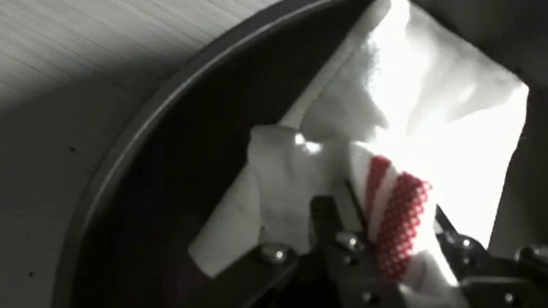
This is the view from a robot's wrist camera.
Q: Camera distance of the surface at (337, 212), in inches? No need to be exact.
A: 6 in, roughly.
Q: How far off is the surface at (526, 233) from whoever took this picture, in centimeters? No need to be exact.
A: About 26 cm.
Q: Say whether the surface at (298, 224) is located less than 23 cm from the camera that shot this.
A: yep
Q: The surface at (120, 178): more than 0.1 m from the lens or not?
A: yep
